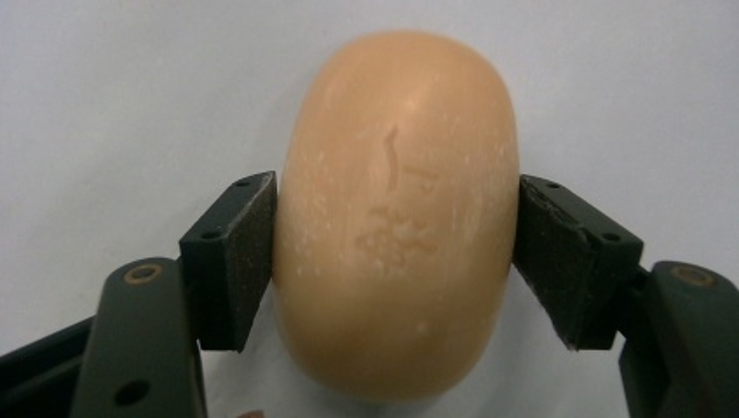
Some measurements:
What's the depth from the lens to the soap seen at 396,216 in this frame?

Estimated at 7.8 centimetres.

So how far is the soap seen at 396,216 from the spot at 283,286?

Approximately 3.1 centimetres.

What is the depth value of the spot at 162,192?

About 11.0 centimetres.

